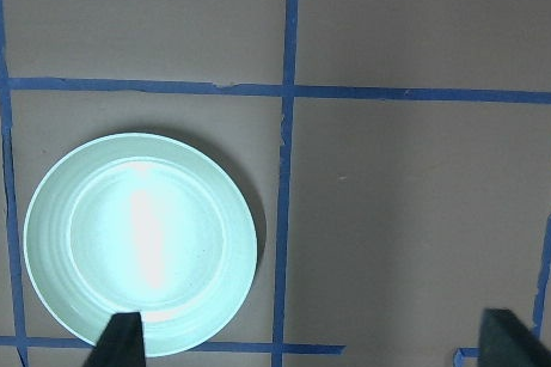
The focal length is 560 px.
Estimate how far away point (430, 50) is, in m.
0.461
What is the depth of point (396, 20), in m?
0.456
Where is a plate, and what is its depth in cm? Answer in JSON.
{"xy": [139, 225], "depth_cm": 48.8}
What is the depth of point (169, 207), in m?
0.484
